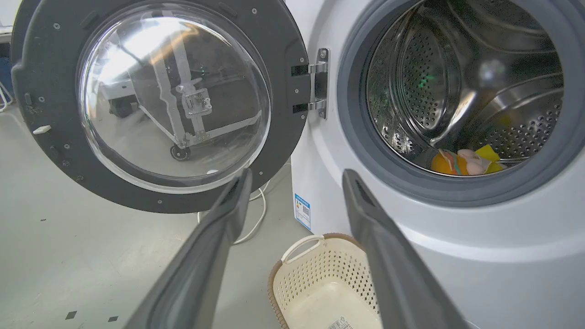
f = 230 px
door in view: Yes
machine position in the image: (x=320, y=182)
